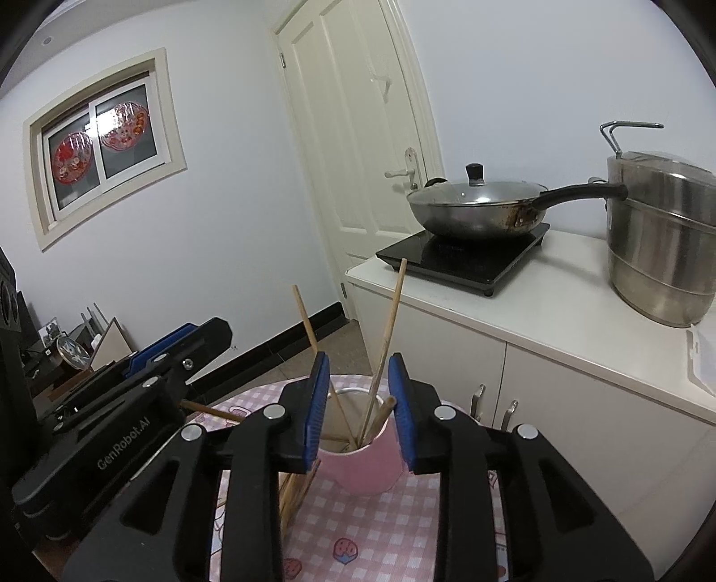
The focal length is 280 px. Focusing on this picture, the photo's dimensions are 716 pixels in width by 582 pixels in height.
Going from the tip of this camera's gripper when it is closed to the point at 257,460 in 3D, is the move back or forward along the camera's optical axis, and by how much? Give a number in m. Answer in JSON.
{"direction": "back", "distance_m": 0.072}

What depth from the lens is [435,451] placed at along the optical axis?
6.5 centimetres

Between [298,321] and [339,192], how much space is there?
894mm

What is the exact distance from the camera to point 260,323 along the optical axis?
1672 mm

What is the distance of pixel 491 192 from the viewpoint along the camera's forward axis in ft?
1.71

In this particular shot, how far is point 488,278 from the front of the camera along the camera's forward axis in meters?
0.40

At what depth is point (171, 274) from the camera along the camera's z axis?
128.1 centimetres

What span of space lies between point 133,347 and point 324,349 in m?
1.22

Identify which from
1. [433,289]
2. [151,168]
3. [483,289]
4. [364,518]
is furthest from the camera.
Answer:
[151,168]

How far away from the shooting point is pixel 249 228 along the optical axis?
4.876 ft

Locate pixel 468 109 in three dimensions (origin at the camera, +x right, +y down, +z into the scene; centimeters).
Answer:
(33.6, -54.8, 64.5)

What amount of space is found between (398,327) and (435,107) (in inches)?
28.15

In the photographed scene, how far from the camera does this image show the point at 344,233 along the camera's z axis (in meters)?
1.54

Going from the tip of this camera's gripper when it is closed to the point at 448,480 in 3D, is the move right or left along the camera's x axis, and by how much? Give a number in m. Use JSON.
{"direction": "right", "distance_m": 0.021}

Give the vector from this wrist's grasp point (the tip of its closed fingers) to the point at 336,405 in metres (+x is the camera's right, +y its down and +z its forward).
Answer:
(-0.020, 0.077, 0.132)

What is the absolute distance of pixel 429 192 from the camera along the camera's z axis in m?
0.59

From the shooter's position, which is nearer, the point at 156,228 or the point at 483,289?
the point at 483,289

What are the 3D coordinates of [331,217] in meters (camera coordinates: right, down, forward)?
(-0.144, -0.436, 1.570)

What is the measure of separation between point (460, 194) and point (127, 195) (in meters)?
1.55

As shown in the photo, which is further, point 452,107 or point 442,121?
point 442,121

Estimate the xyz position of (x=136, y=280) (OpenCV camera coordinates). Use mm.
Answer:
(-1204, -64, 1163)

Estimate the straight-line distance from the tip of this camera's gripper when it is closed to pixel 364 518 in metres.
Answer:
0.22

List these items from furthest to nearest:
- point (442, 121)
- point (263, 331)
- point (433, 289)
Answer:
point (263, 331), point (442, 121), point (433, 289)

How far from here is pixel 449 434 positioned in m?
0.07

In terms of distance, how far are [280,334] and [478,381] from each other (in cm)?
151.4

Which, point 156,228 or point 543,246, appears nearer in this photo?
point 543,246

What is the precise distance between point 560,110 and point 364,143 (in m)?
0.82
